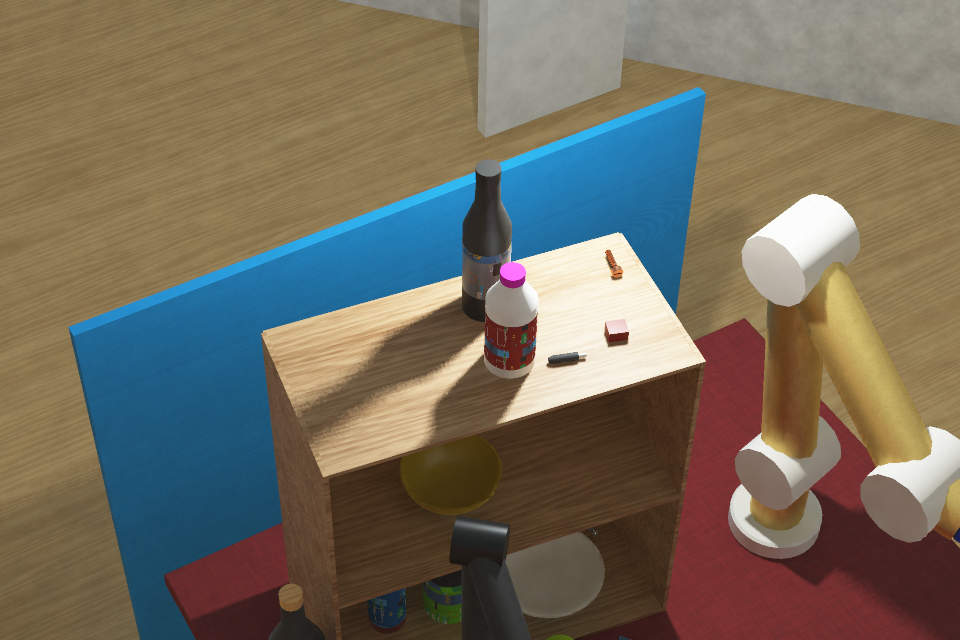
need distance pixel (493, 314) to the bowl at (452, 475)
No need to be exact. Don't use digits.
thirty-seven centimetres
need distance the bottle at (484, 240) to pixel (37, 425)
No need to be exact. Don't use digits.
one hundred ninety centimetres
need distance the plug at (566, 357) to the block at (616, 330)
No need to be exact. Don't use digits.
eight centimetres
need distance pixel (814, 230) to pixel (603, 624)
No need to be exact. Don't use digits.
sixty-seven centimetres
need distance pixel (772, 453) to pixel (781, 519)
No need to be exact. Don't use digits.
fifteen centimetres
